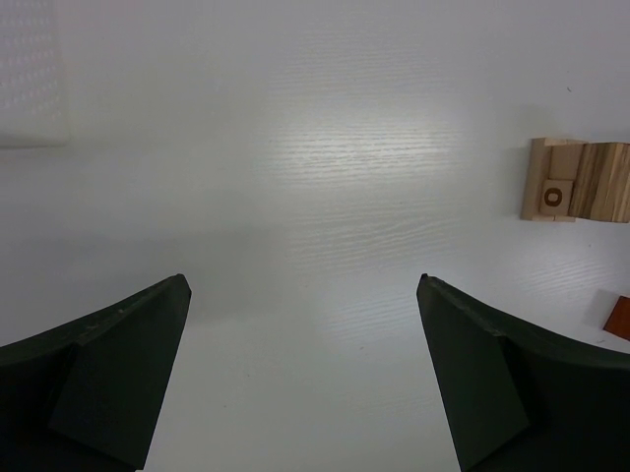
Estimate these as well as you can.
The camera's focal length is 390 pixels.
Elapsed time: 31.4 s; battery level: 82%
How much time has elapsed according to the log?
The elapsed time is 31.4 s.
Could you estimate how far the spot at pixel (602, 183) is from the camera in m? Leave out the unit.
0.289
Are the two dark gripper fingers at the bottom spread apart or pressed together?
Spread apart
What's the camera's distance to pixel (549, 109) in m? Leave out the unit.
0.345
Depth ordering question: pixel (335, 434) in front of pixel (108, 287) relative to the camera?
no
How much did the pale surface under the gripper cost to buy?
Can't tell from the photo
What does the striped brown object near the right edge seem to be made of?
Wood
